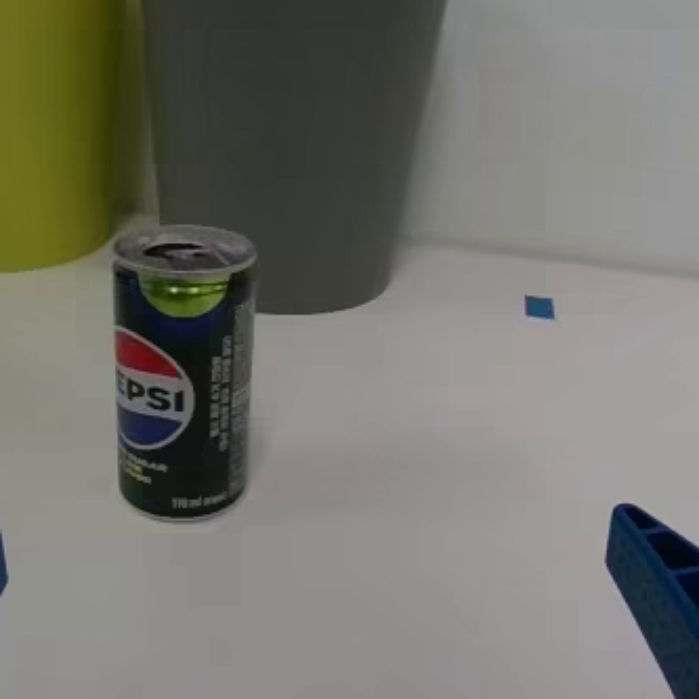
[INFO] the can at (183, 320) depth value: 0.284 metres
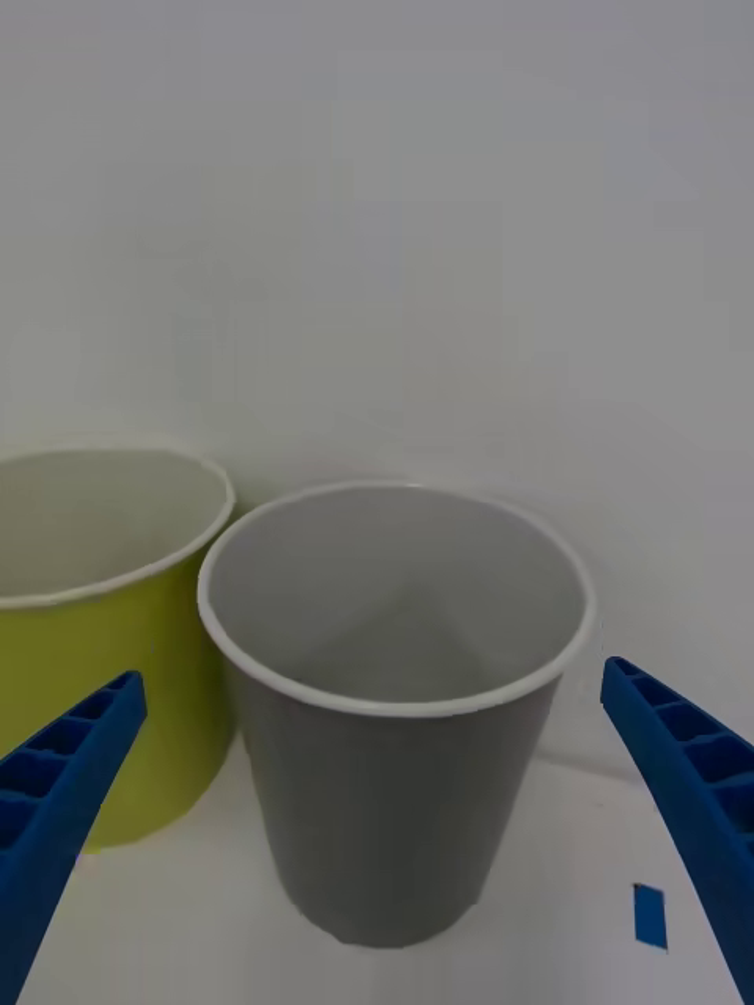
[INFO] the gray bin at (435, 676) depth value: 0.453 metres
